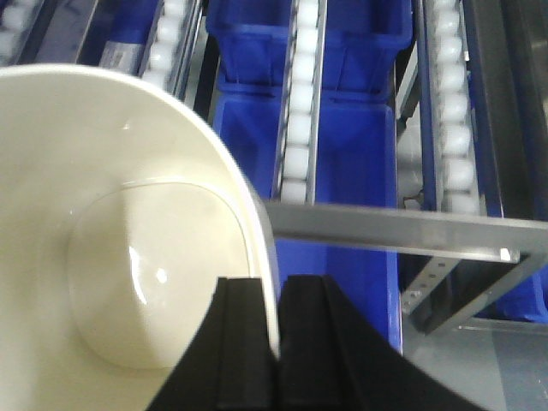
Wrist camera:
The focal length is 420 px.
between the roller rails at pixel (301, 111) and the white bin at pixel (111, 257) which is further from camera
The roller rails is further away.
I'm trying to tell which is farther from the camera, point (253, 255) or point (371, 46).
Point (371, 46), I'd say.
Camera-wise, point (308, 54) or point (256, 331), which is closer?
Point (256, 331) is in front.
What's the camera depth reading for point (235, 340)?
I'd say 8.8 centimetres.
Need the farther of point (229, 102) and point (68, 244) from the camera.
Point (229, 102) is further.
